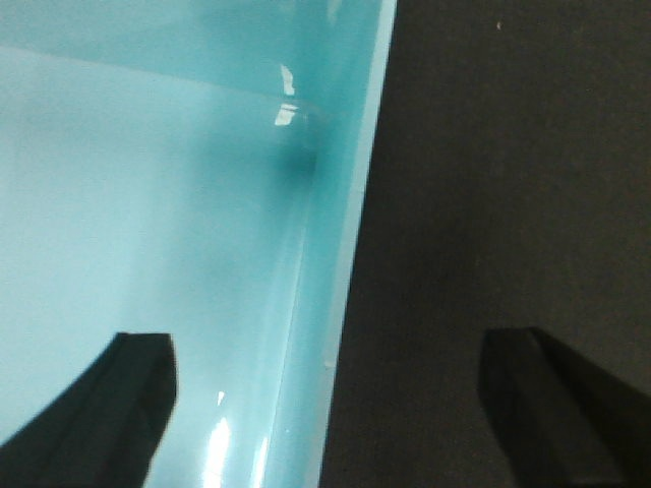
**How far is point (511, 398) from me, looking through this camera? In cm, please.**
9.1 centimetres.

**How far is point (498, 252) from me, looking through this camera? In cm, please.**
23.8 centimetres.

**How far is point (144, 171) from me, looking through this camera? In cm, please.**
23.0 centimetres.

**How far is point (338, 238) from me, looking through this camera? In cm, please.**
14.6 centimetres.

